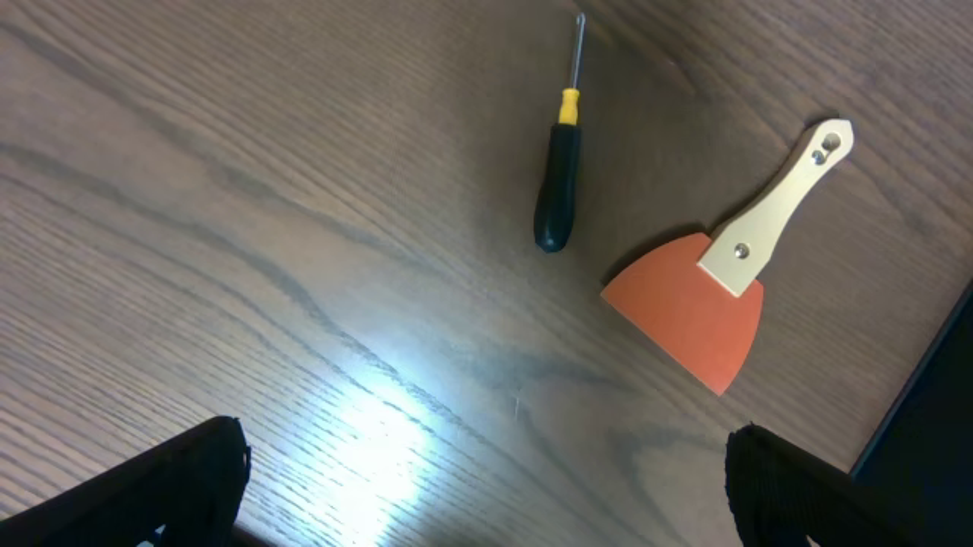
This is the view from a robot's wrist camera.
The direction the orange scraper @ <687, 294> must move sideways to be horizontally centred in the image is left.
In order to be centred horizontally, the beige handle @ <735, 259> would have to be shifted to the left.
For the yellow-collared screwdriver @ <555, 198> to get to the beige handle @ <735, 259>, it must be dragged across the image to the right.
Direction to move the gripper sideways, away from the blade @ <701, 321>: left.
